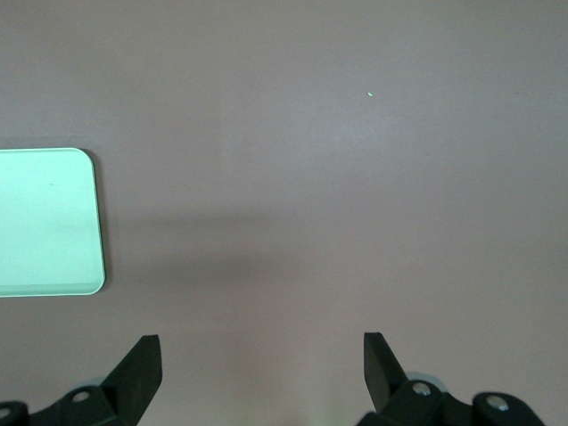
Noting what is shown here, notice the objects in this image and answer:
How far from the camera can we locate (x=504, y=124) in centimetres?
57.8

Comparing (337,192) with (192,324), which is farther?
(192,324)

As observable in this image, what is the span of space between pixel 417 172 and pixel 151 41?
19.65 inches

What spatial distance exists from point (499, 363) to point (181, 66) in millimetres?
790

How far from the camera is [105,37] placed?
1.864 feet

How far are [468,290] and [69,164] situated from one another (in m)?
0.75

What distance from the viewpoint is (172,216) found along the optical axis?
2.010 ft

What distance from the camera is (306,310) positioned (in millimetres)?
636

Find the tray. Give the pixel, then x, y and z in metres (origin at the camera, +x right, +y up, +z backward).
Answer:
(47, 222), at (-0.423, -0.017, -0.614)

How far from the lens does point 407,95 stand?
0.57 meters

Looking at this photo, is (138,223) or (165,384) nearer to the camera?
(138,223)

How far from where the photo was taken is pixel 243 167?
59.7 cm

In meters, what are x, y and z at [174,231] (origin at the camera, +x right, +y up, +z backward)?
(-0.196, -0.033, -0.617)

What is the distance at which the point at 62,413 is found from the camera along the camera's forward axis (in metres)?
0.10

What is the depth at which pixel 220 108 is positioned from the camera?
22.94 inches

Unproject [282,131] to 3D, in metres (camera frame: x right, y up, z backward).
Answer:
(-0.003, 0.139, -0.587)

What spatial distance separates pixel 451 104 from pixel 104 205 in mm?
624
